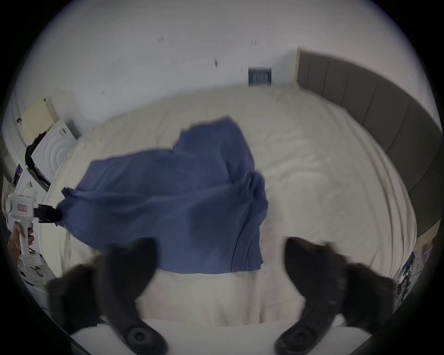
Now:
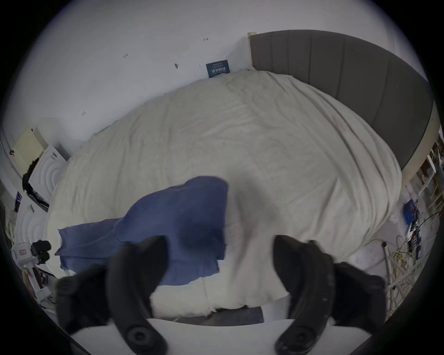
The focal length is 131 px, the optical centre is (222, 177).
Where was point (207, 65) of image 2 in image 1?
[250, 70]
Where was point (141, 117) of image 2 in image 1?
[170, 116]
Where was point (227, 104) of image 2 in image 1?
[287, 132]
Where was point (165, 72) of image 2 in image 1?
[202, 68]
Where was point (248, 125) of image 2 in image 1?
[316, 175]
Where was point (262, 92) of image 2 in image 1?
[321, 126]
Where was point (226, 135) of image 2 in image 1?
[294, 184]
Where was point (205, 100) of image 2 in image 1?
[257, 117]
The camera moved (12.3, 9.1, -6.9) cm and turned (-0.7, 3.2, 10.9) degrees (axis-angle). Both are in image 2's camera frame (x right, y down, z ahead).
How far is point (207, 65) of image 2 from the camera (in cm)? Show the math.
Match in image 1: (250, 70)
Lens distortion: too large to triangulate
Estimated depth ~ 78.6 cm
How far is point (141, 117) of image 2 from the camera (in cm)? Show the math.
Match in image 1: (170, 116)
Lens distortion: too large to triangulate
Estimated depth ~ 55.9 cm
